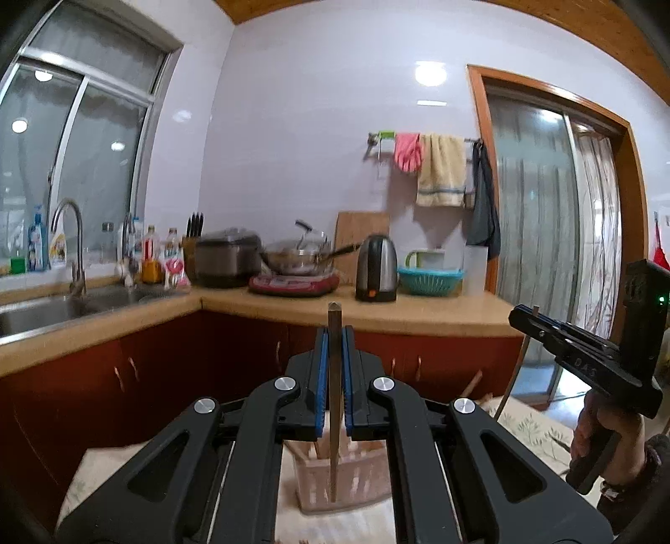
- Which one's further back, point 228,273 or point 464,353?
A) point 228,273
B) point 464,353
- A)
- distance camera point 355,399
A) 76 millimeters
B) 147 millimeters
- A)
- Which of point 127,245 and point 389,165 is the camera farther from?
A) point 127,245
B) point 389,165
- B)
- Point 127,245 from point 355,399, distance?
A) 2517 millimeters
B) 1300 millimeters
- B)
